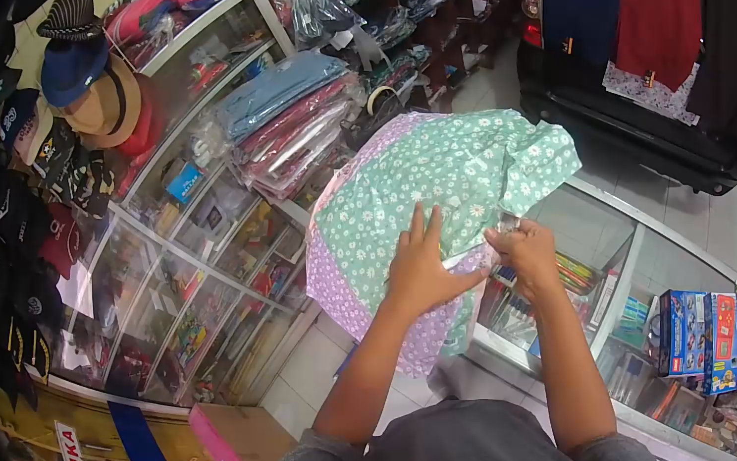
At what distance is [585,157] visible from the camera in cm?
135.8

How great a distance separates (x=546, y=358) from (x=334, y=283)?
0.396m

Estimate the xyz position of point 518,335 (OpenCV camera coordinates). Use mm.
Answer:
(319, 230, 574)

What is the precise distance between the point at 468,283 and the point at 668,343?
36.2 centimetres

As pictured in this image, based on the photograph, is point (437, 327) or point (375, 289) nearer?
point (437, 327)

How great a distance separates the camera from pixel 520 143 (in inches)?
17.28

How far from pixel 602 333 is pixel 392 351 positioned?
342mm

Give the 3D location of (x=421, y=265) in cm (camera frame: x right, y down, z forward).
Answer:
(7.4, 4.9, 41.9)

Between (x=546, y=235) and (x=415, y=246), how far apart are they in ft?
0.642

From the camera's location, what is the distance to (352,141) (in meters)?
0.669

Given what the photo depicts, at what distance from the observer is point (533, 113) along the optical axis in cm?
140.8

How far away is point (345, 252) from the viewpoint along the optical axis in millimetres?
567

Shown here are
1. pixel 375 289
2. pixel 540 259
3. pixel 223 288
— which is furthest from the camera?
pixel 223 288

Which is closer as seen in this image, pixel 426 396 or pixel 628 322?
pixel 628 322

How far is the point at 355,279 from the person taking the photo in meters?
0.545

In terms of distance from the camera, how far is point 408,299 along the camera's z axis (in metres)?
0.396

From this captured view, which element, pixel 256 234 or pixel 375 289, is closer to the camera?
pixel 375 289

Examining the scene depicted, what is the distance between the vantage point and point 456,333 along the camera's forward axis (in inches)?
17.38

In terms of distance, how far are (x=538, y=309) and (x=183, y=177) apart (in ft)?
3.463

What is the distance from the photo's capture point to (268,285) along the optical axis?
1.448m

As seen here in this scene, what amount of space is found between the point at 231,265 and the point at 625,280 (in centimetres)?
140.1

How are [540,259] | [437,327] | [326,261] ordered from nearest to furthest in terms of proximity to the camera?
1. [540,259]
2. [437,327]
3. [326,261]

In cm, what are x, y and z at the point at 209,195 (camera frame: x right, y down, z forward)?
(-70.8, -15.4, 120.6)
